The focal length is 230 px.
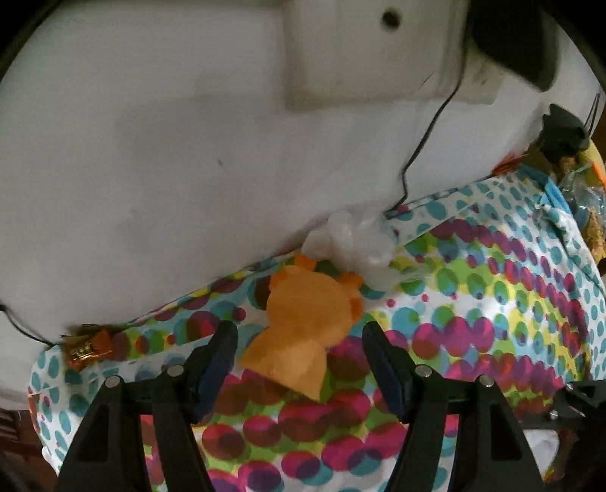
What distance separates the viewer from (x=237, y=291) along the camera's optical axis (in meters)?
0.173

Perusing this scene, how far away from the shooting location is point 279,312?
0.425 feet

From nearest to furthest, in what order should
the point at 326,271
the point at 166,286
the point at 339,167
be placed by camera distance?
the point at 339,167 < the point at 166,286 < the point at 326,271

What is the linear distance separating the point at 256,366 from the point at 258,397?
0.044 m

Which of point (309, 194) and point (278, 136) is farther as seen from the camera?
point (309, 194)

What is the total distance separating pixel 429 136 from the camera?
0.119m

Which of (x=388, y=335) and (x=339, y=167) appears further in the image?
(x=388, y=335)

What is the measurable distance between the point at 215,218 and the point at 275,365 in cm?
8.2

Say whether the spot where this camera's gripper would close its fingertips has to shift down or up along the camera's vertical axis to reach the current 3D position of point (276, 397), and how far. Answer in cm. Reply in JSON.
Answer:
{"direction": "down", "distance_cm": 5.8}

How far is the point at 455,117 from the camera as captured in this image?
108mm

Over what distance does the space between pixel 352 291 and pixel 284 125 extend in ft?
0.327

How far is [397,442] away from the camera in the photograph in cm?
11.6

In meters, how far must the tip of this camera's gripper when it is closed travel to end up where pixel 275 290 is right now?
0.023

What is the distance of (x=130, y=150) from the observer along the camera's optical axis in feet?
0.199

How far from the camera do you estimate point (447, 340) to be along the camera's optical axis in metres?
0.147

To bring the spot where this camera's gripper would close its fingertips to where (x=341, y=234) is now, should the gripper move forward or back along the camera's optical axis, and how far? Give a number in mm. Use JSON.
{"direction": "forward", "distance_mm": 21}

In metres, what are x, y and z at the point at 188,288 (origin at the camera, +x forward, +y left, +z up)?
(0.154, 0.079, -0.019)

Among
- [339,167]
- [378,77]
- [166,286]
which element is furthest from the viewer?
[166,286]

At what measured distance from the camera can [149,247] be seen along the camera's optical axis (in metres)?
0.104

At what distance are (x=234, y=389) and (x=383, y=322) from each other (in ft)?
0.385

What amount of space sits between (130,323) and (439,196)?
31.6cm

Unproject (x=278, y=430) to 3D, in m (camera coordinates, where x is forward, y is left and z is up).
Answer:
(0.127, 0.014, -0.114)

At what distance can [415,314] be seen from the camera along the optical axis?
0.159 metres

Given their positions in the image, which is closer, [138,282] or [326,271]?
[138,282]

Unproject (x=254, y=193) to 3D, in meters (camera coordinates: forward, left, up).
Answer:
(0.109, 0.022, 0.033)

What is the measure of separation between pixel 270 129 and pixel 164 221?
0.064m

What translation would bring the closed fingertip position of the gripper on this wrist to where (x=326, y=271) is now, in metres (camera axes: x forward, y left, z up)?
(0.044, -0.021, 0.027)
